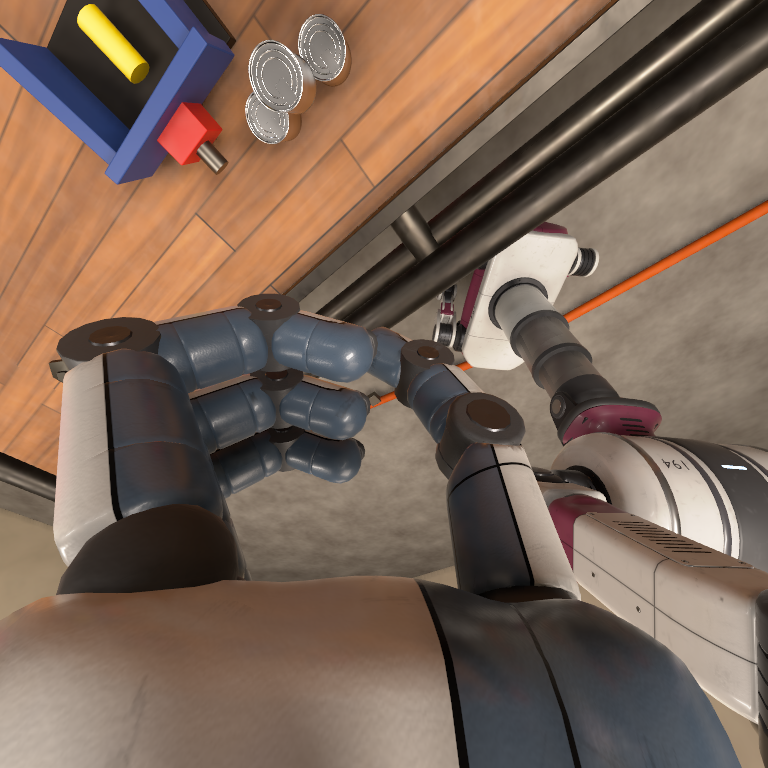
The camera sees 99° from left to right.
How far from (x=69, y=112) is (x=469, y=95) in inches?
22.71

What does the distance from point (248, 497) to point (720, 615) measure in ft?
10.348

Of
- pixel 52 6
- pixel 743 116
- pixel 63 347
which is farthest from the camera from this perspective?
pixel 743 116

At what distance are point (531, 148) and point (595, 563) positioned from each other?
0.743m

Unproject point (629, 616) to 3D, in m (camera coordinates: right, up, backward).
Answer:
(0.200, -0.189, -0.267)

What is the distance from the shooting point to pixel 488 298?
111.6 centimetres

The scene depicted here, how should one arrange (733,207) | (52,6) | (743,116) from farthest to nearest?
1. (733,207)
2. (743,116)
3. (52,6)

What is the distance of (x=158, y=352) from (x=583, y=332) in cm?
212.6

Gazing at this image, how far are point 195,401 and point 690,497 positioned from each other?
0.554m

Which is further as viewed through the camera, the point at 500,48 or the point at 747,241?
the point at 747,241

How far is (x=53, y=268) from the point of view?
2.280 ft

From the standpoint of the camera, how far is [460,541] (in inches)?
2.83

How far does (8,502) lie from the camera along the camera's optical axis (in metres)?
2.972

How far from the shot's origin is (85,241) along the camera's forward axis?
25.99 inches

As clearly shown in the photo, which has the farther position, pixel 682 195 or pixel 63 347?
pixel 682 195

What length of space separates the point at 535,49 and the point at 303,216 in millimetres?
441

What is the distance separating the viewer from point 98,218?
63.3 cm

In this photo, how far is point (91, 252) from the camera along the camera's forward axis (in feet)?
2.210

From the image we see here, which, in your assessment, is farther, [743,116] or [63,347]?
[743,116]

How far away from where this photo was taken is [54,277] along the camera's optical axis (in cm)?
70.7

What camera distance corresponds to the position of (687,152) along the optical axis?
1.309 metres

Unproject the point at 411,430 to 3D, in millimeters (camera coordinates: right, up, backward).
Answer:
(196, -332, -2336)

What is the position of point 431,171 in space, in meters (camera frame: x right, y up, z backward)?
(0.079, 0.356, -0.547)
